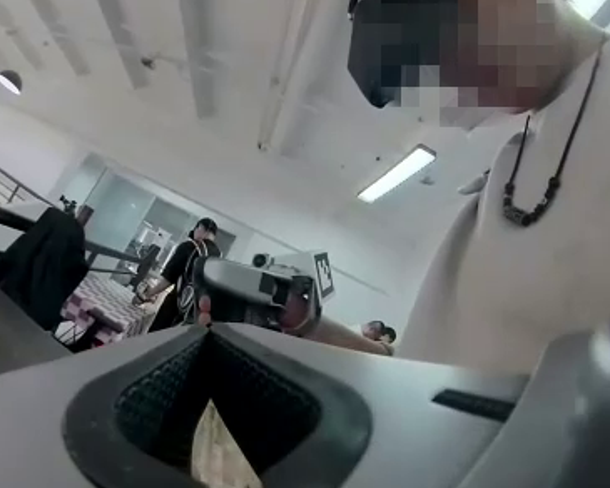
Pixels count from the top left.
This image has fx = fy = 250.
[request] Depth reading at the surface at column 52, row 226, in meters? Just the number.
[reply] 0.71
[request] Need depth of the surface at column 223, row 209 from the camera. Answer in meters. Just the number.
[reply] 3.82
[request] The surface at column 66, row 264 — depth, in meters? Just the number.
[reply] 0.75
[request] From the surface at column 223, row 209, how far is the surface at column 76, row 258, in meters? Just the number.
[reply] 3.09
